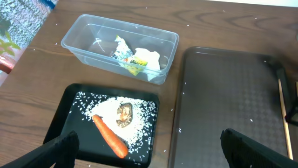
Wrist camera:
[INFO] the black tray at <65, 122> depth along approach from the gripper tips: 0.26 m
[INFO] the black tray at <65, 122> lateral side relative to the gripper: Left
